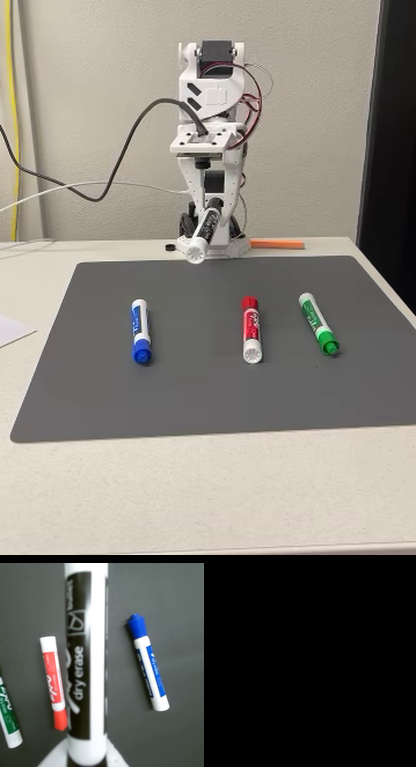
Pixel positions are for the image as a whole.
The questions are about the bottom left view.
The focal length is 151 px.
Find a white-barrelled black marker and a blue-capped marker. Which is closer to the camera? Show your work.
White-barrelled black marker: at (86, 666), depth ≈ 6.1 cm
Blue-capped marker: at (147, 669), depth ≈ 17.9 cm
Compare the depths: 6.1 < 17.9
Answer: white-barrelled black marker
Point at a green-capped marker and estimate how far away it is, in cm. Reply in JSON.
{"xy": [1, 701], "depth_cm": 19.5}
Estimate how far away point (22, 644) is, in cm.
20.0
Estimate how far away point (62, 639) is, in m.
0.197
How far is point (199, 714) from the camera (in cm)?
20.3
